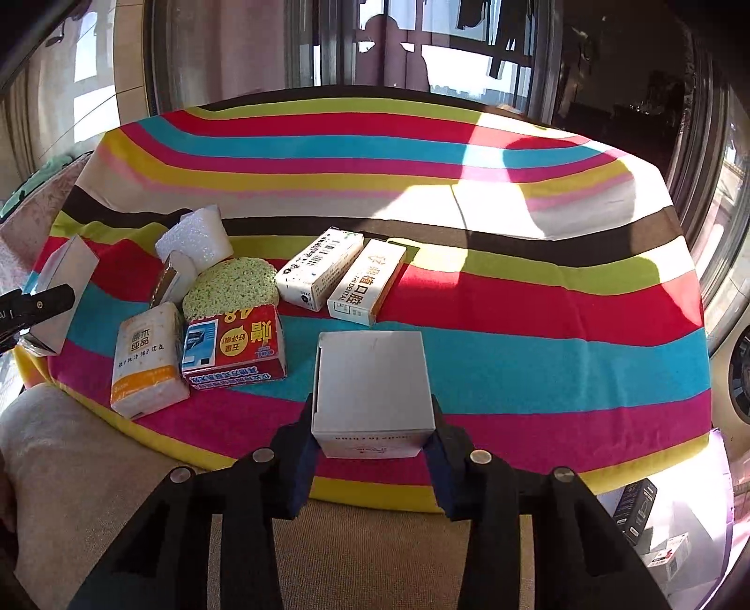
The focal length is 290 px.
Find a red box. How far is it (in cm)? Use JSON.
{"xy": [232, 345], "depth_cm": 14.3}
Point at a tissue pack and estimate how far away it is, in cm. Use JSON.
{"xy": [146, 362], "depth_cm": 13.1}
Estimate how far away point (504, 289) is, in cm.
22.5
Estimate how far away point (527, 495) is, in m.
0.06
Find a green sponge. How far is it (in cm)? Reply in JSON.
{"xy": [232, 284], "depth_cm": 19.7}
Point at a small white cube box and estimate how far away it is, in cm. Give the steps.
Position in the image: (373, 383)
Endpoints: (313, 394), (431, 394)
Span in the image = 431 - 313 = 118 px
Actual span ≈ 3.9 cm
Distance = focal length × actual span / span in the image = 290 × 3.9 / 118 = 9.6 cm
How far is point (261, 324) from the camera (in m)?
0.15
